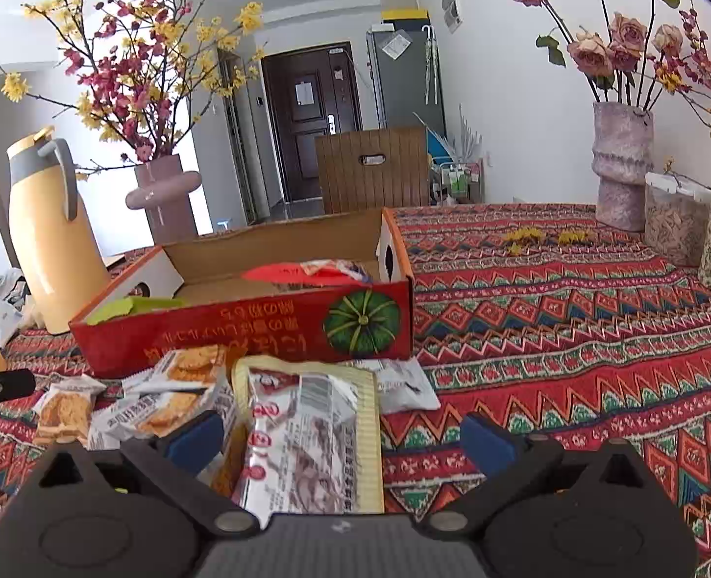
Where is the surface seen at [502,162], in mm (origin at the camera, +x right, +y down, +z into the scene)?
(714, -628, 1601)

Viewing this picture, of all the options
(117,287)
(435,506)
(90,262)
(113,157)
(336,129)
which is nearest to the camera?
(435,506)

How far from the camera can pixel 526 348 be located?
279mm

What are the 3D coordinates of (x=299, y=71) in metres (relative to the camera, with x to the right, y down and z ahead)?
(-0.697, -2.891, 4.154)

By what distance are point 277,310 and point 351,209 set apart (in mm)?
1053

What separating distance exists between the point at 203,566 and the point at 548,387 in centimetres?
25.6

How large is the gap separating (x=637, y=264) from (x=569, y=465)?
49.4 cm

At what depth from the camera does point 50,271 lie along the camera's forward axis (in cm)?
39.0

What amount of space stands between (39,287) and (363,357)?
0.490 m

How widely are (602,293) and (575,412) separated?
207 mm

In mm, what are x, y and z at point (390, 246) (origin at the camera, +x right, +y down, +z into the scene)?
(37, -44, 381)

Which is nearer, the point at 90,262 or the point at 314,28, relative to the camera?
the point at 90,262

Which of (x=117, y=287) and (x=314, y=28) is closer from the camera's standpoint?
(x=117, y=287)

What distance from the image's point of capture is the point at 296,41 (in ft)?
12.391

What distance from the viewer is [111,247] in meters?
2.809

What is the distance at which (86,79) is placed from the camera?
334mm

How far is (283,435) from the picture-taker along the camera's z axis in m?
0.164

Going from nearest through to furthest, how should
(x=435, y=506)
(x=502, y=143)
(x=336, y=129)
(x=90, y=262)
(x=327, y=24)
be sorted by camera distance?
(x=435, y=506) → (x=90, y=262) → (x=502, y=143) → (x=327, y=24) → (x=336, y=129)

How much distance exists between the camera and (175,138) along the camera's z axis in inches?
23.49

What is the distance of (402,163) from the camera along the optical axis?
1208 millimetres

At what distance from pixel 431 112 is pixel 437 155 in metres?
0.839

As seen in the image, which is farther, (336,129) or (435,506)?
(336,129)

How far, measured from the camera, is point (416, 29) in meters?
2.511
